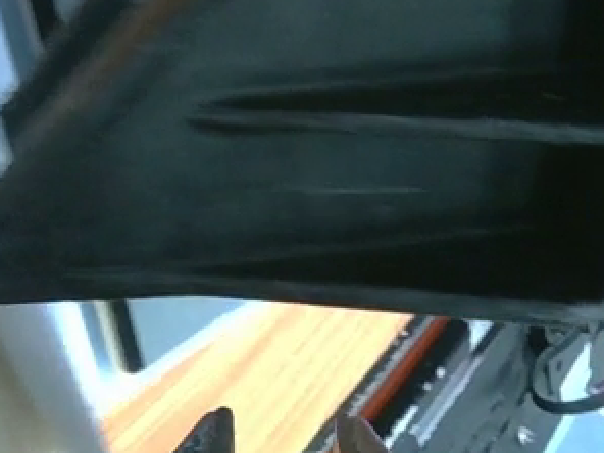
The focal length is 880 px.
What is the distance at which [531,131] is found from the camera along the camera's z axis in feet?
0.315

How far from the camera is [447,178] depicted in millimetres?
109

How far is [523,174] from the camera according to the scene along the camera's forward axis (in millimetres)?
109

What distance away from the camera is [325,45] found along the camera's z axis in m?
0.098

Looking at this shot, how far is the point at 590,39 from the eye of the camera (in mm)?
98

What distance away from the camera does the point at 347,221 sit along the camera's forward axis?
4.33 inches

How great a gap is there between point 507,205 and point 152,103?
4.5 cm

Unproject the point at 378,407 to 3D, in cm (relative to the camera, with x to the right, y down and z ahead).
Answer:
(2.7, 6.5, 31.1)

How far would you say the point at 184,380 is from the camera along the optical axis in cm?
21.9

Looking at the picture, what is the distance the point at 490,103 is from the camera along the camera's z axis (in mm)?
100

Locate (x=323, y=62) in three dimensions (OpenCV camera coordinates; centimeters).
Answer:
(0.2, -1.8, 9.9)

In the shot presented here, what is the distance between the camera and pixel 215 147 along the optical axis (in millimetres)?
103

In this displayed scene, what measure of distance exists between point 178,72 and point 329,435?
0.658 ft

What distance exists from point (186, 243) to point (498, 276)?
3.8 centimetres

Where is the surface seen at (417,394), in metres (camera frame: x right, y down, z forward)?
(0.043, 0.064, 0.328)
